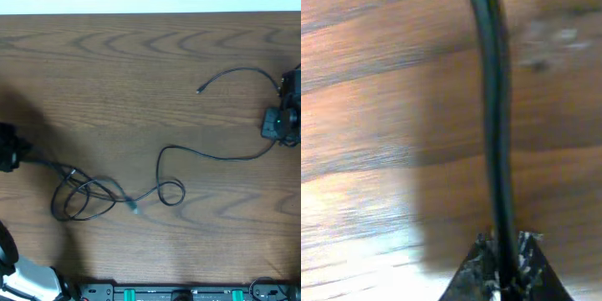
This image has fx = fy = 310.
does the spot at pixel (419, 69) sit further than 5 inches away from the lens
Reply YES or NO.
NO.
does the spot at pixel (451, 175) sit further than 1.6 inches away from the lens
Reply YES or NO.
YES.
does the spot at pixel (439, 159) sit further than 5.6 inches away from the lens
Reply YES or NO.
NO.
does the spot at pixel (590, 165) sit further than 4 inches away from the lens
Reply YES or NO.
NO.
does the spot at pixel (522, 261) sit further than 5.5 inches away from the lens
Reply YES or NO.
NO.
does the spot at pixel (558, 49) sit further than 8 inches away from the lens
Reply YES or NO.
NO.
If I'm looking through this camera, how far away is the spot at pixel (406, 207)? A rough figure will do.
The depth is 4 inches.
